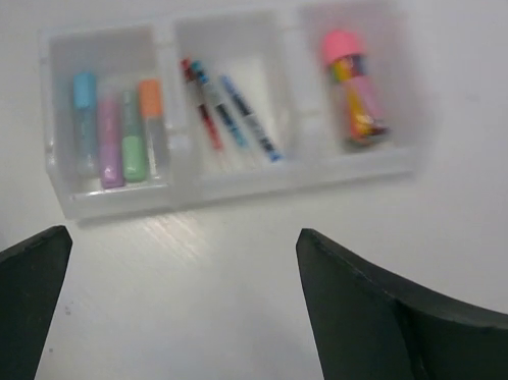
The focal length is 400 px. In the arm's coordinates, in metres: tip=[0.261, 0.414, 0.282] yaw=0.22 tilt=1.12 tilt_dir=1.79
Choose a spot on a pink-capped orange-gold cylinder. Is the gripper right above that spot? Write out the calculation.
Pink-capped orange-gold cylinder: pixel (350, 87)
Spot straight below the gripper: (196, 270)
Gap right in the image ~ 0.157 m
Gap up in the image ~ 0.181 m
Image right, in the arm's axes = (cos(yaw), sin(yaw)) = (cos(0.22), sin(0.22)) = (0.976, 0.218)
Image up, in the arm's axes = (-sin(yaw), cos(yaw)) = (-0.218, 0.976)
Move = gap right * image right + gap up * image up = 0.157 * (0.976, 0.218) + 0.181 * (-0.218, 0.976) = (0.114, 0.211) m
Goal = tip + move = (0.261, 0.414) + (0.114, 0.211) = (0.375, 0.625) m
Distance to move = sqrt(0.114**2 + 0.211**2) = 0.240 m
Lined up (within 0.02 m)? 0.240 >= 0.02, so no
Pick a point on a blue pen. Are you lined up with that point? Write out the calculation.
Blue pen: pixel (254, 128)
Spot straight below the gripper: (196, 270)
Gap right in the image ~ 0.062 m
Gap up in the image ~ 0.149 m
Image right, in the arm's axes = (cos(yaw), sin(yaw)) = (cos(0.22), sin(0.22)) = (0.976, 0.218)
Image up, in the arm's axes = (-sin(yaw), cos(yaw)) = (-0.218, 0.976)
Move = gap right * image right + gap up * image up = 0.062 * (0.976, 0.218) + 0.149 * (-0.218, 0.976) = (0.028, 0.159) m
Goal = tip + move = (0.261, 0.414) + (0.028, 0.159) = (0.289, 0.573) m
Distance to move = sqrt(0.028**2 + 0.159**2) = 0.161 m
Lined up (within 0.02 m)? 0.161 >= 0.02, so no
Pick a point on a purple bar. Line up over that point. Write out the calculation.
Purple bar: pixel (110, 144)
Spot straight below the gripper: (196, 270)
Gap right in the image ~ -0.093 m
Gap up in the image ~ 0.131 m
Image right, in the arm's axes = (cos(yaw), sin(yaw)) = (cos(0.22), sin(0.22)) = (0.976, 0.218)
Image up, in the arm's axes = (-sin(yaw), cos(yaw)) = (-0.218, 0.976)
Move = gap right * image right + gap up * image up = -0.093 * (0.976, 0.218) + 0.131 * (-0.218, 0.976) = (-0.119, 0.108) m
Goal = tip + move = (0.261, 0.414) + (-0.119, 0.108) = (0.142, 0.522) m
Distance to move = sqrt((-0.119)**2 + 0.108**2) = 0.161 m
Lined up to begin with (within 0.02 m)? 0.161 >= 0.02, so no
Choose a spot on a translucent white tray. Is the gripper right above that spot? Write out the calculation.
Translucent white tray: pixel (166, 196)
Spot straight below the gripper: (196, 270)
Gap right in the image ~ -0.028 m
Gap up in the image ~ 0.069 m
Image right, in the arm's axes = (cos(yaw), sin(yaw)) = (cos(0.22), sin(0.22)) = (0.976, 0.218)
Image up, in the arm's axes = (-sin(yaw), cos(yaw)) = (-0.218, 0.976)
Move = gap right * image right + gap up * image up = -0.028 * (0.976, 0.218) + 0.069 * (-0.218, 0.976) = (-0.042, 0.061) m
Goal = tip + move = (0.261, 0.414) + (-0.042, 0.061) = (0.219, 0.475) m
Distance to move = sqrt((-0.042)**2 + 0.061**2) = 0.074 m
Lined up (within 0.02 m)? 0.074 >= 0.02, so no
